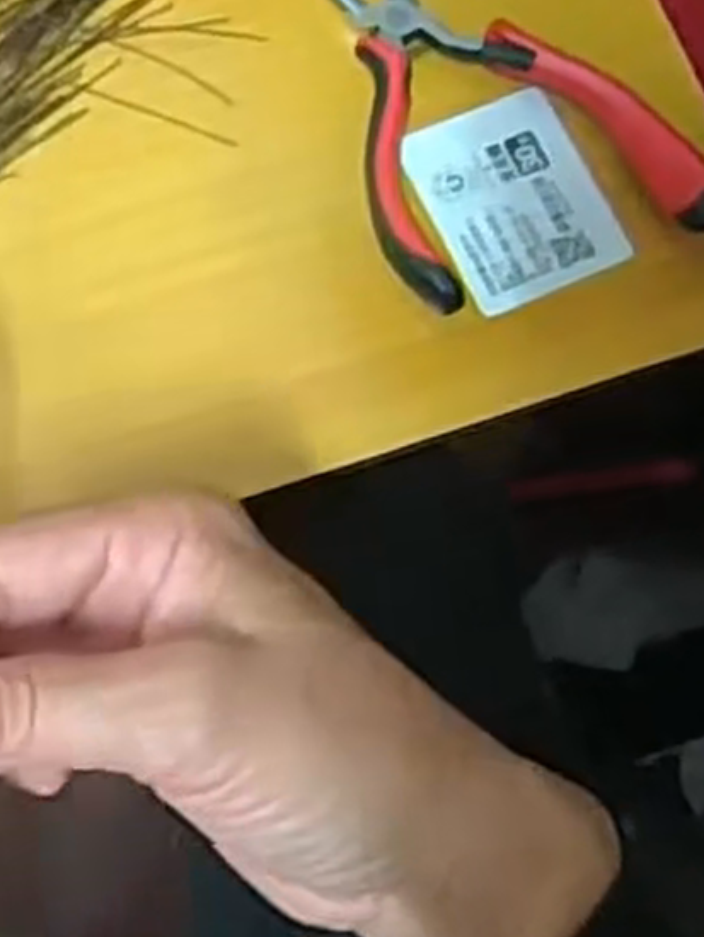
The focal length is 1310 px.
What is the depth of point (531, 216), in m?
0.377
